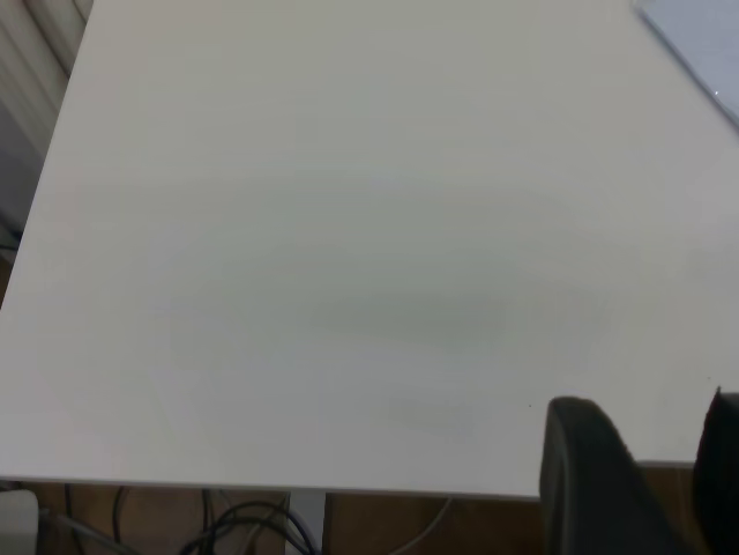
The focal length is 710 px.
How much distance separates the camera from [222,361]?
0.50m

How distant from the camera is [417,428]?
474mm

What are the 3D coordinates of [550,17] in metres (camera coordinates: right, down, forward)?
(0.153, -0.238, 0.633)

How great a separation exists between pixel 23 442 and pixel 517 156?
0.42 meters

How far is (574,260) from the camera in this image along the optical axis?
0.52 metres

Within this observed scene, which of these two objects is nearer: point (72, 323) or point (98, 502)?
point (72, 323)

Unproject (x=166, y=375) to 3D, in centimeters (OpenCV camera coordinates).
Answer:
(-14.9, 6.3, 50.2)

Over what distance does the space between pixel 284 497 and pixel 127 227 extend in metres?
0.77

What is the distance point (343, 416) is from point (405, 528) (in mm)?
768

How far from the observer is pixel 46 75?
0.78 m

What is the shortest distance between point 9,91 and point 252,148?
336 mm

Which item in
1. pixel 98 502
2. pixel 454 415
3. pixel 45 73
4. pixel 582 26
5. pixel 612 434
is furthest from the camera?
pixel 98 502

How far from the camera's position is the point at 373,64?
24.47 inches

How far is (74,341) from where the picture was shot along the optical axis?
0.52 meters

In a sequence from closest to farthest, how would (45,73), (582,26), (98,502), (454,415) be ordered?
1. (454,415)
2. (582,26)
3. (45,73)
4. (98,502)

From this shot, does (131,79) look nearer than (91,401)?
No

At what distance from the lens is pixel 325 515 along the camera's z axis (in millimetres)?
1195

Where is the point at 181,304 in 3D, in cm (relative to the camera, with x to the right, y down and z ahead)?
(-14.5, 1.4, 52.7)

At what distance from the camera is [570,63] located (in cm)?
60.9

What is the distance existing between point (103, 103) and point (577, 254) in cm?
41.9

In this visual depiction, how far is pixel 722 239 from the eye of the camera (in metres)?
0.53

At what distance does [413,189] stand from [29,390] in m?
0.32

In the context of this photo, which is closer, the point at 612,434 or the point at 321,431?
the point at 612,434
